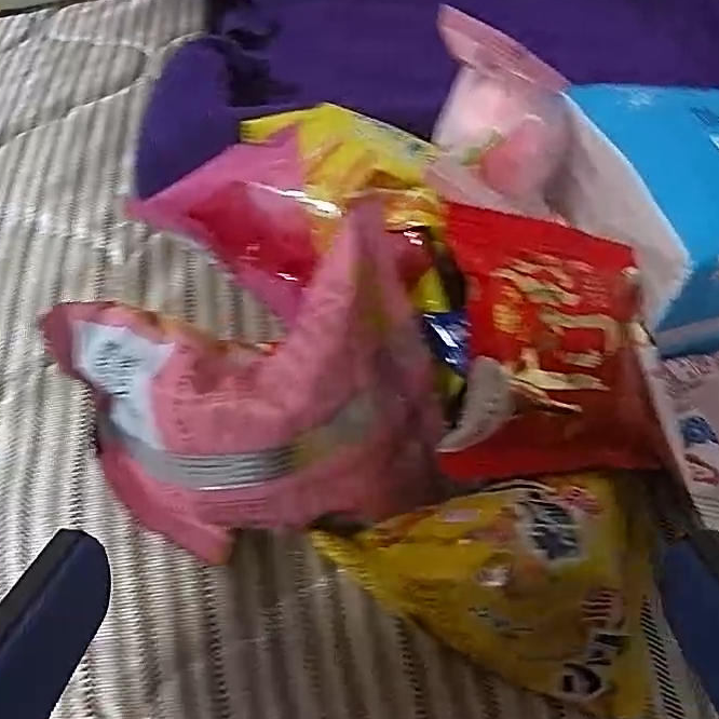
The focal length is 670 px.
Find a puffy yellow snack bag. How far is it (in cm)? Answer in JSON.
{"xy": [527, 574], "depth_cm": 11.9}
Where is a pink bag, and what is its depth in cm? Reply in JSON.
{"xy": [215, 437], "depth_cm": 12.5}
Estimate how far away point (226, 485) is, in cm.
13.1
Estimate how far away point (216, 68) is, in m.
0.225
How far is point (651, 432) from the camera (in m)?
0.148
